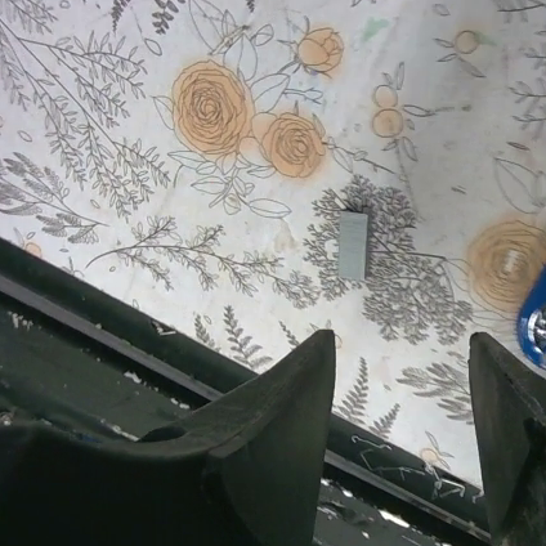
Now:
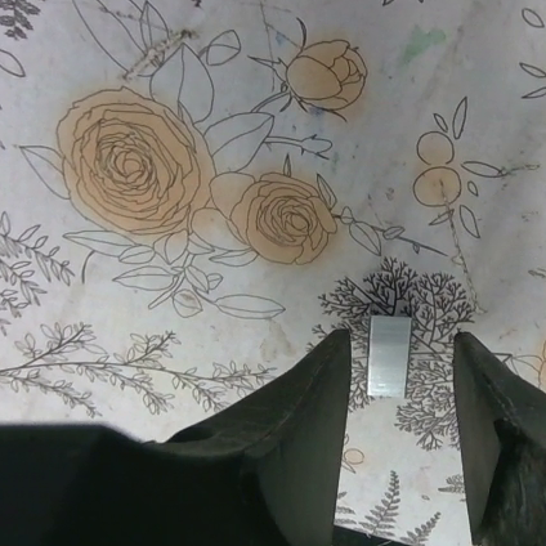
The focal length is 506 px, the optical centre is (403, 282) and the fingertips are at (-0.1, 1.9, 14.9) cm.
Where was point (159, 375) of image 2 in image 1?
[210, 259]
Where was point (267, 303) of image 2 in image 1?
[280, 206]
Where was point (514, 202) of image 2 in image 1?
[438, 135]
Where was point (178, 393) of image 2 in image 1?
[221, 274]
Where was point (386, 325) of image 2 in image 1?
[354, 225]
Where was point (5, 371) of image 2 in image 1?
[123, 249]
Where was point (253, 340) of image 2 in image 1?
[269, 234]
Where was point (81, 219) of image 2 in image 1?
[178, 143]
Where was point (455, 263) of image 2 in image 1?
[401, 180]
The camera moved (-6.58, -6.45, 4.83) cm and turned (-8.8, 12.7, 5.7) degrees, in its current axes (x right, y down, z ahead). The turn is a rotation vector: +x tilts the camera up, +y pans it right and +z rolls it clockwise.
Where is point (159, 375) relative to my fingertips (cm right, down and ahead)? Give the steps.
Match in image 1: (210, 259)
Lens distortion: small
With the camera's turn undone = (210, 259) rotated by (8.8, -12.7, -5.7) degrees = (56, 200)
Shift in y = 200 - 375 = -175 px
Pixels from centre = 200 - 282 = -82 px
Depth = (focal length * move down - pixels from centre * move ahead) / shift = (506 * (-6.45) - (-82) * 4.83) / (-175) = (-3263.7 - (-396.06)) / (-175) = -2867.64 / (-175) = 16.4 cm
Right of the camera = (x - centre x) * depth / focal length = (159 - 403) * 16.4 / 506 = -7.9 cm
Down from the camera = (y - centre y) * depth / focal length = (375 - 282) * 16.4 / 506 = 3.0 cm
From the fingertips = (right, down, depth) - fingertips = (-7.9, 3.0, 16.4) - (-0.1, 1.9, 14.9) = (-7.8, 1.1, 1.5) cm
Is that point where the fingertips would close? no
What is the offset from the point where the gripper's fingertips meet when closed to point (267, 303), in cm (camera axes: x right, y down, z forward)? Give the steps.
Match in image 1: (280, 206)
Lens distortion: small
With the camera's turn undone = (280, 206) rotated by (8.8, -12.7, -5.7) degrees = (133, 134)
Shift in y = 134 - 303 = -169 px
Pixels from centre = 134 - 282 = -148 px
Depth = (focal length * move down - pixels from centre * move ahead) / shift = (506 * (-6.45) - (-148) * 4.83) / (-169) = (-3263.7 - (-714.84)) / (-169) = -2548.86 / (-169) = 15.1 cm
Right of the camera = (x - centre x) * depth / focal length = (267 - 403) * 15.1 / 506 = -4.1 cm
Down from the camera = (y - centre y) * depth / focal length = (303 - 282) * 15.1 / 506 = 0.6 cm
From the fingertips = (right, down, depth) - fingertips = (-4.1, 0.6, 15.1) - (-0.1, 1.9, 14.9) = (-4.0, -1.3, 0.2) cm
Is that point where the fingertips would close? maybe
